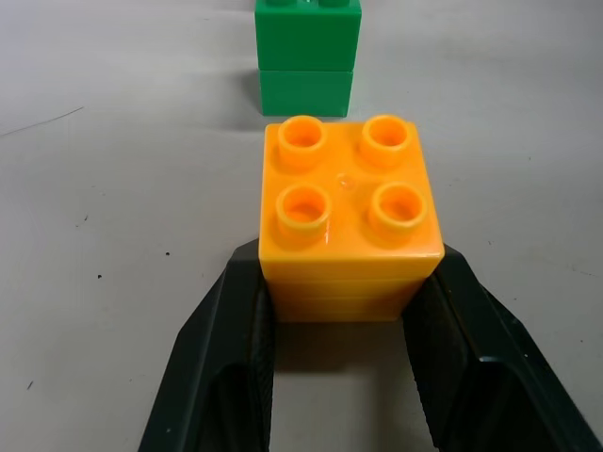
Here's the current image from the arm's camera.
Find the difference in distance from the camera, the spot at pixel [74, 221] versus the spot at pixel [236, 276].
[A] 122 mm
[B] 71 mm
[C] 210 mm
[D] 41 mm
Answer: [D] 41 mm
Find the difference in distance from the camera, the spot at pixel [196, 121] versus the spot at pixel [51, 392].
[A] 92 mm
[B] 157 mm
[C] 54 mm
Answer: [C] 54 mm
What's the as-the-crow-flies distance from the spot at pixel [74, 221] to the spot at pixel [51, 392]?
[A] 51 mm
[B] 92 mm
[C] 167 mm
[D] 28 mm
Answer: [A] 51 mm
how far is the spot at pixel [196, 121] from the spot at pixel [236, 276] in real life
[A] 89 mm
[B] 52 mm
[C] 150 mm
Answer: [A] 89 mm
Tell me how far into the scene the spot at pixel [350, 215] sits, measured from the camera.
[A] 138 mm
[B] 70 mm
[C] 36 mm
Answer: [B] 70 mm
I'd like the distance from the camera to the spot at pixel [100, 434].
[A] 354 mm
[B] 171 mm
[C] 83 mm
Answer: [C] 83 mm
The spot at pixel [407, 289] is how far from the camera?
[A] 13 mm
[B] 78 mm
[C] 43 mm
[D] 24 mm
Answer: [B] 78 mm
